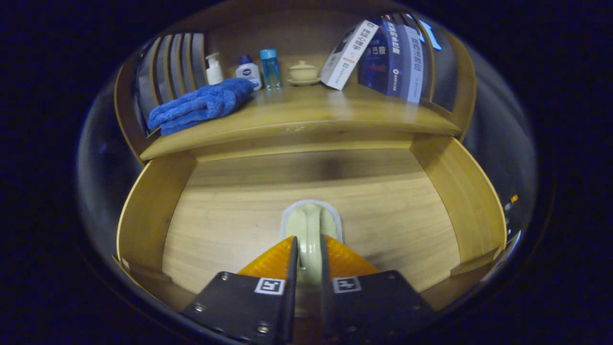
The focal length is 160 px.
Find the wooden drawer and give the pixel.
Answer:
[149, 211]

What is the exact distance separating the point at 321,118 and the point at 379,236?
0.585ft

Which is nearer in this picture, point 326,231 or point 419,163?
point 326,231

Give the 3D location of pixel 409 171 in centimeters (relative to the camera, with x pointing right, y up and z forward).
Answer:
(18.8, 1.6, 25.4)

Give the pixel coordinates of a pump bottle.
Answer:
[214,70]

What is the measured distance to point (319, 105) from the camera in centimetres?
19.1

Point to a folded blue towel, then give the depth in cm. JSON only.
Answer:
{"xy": [200, 105], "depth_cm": 15.5}

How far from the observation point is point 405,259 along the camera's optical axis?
0.147 m

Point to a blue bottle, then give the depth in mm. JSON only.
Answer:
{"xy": [270, 68], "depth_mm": 280}

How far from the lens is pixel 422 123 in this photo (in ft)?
0.508

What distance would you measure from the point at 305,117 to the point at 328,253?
0.503 feet

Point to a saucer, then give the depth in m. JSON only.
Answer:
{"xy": [303, 82], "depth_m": 0.300}

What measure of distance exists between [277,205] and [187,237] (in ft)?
0.541

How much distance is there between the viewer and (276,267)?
88mm

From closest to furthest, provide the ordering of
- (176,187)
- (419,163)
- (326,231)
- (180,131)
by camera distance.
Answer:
(326,231) → (180,131) → (176,187) → (419,163)

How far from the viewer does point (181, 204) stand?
0.716 feet

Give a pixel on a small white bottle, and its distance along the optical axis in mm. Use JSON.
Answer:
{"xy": [248, 72], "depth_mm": 286}

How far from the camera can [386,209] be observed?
0.670 ft

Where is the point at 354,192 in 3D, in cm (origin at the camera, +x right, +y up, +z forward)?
(6.7, -2.4, 23.0)

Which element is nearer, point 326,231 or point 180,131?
point 326,231

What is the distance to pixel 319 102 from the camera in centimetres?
20.2

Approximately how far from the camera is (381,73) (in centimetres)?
23.2

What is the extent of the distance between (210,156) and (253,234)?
0.224 m
